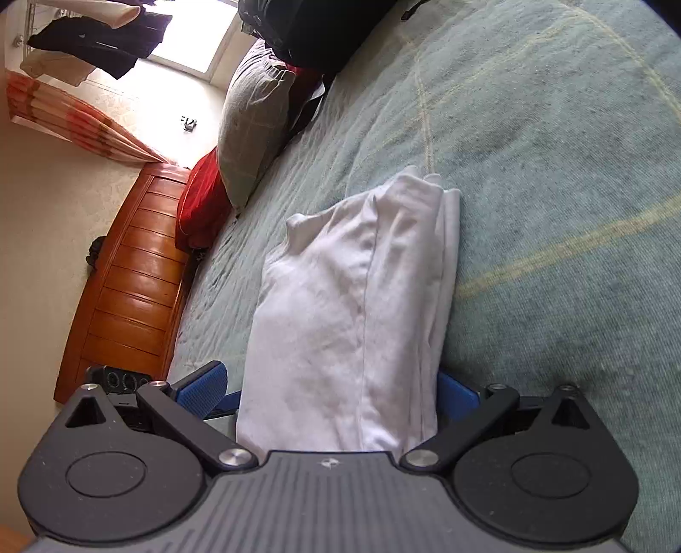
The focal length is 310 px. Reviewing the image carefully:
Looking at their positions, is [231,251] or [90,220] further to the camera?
[90,220]

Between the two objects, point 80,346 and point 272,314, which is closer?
point 272,314

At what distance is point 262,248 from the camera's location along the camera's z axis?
1.550 ft

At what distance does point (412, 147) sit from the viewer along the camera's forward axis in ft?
0.684

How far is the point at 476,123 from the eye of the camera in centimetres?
15.6

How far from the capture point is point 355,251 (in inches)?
7.42

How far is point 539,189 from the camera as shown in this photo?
11.5 centimetres

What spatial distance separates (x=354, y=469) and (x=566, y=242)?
114 mm

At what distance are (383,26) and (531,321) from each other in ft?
1.743

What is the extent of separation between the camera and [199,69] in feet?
7.061

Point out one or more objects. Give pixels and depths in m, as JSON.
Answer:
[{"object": "grey pillow", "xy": [251, 119], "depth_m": 0.669}, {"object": "wooden bed board", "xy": [131, 280], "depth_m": 1.369}]

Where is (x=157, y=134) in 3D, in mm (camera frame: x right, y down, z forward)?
(-1239, -1130, 1831)

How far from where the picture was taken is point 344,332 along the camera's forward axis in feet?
0.587

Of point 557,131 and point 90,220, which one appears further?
point 90,220

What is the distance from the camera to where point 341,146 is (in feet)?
1.081

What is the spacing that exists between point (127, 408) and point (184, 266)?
5.310 feet

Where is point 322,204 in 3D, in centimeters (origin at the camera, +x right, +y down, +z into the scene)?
(-0.7, -8.9, 31.4)

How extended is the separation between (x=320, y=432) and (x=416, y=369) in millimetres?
76
